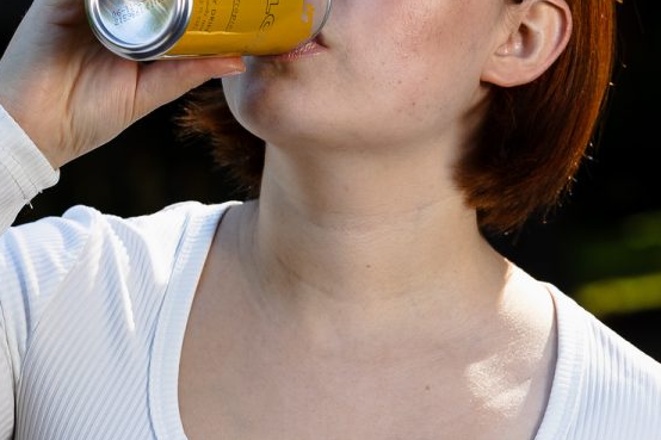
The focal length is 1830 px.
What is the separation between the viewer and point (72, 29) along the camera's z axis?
2.14 m

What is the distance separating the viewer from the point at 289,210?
8.02 feet

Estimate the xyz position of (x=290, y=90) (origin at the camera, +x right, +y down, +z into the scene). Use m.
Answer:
(-0.05, -0.16, 2.23)

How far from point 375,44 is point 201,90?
0.79 m

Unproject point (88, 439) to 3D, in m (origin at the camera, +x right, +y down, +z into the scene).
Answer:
(-0.30, 0.27, 2.28)

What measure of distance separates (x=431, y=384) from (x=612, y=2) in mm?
637

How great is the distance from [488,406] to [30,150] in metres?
0.71

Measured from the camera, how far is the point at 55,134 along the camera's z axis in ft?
6.94

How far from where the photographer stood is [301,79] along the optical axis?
7.32ft

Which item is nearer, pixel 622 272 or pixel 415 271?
pixel 415 271

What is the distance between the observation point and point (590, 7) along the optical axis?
2.58 m

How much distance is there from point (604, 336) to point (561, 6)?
1.48 ft

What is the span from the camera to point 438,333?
2.46m

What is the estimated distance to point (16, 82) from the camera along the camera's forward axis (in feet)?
6.89

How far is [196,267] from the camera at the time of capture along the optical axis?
97.5 inches

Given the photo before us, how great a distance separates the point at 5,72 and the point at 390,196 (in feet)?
1.93

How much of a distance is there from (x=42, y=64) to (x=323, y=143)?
39 cm

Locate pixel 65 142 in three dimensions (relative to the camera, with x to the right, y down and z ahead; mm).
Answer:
(-311, -91, 2133)

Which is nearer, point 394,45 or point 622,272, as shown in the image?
point 394,45

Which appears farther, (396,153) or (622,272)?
(622,272)

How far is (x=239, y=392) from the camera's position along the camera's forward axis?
7.78 ft
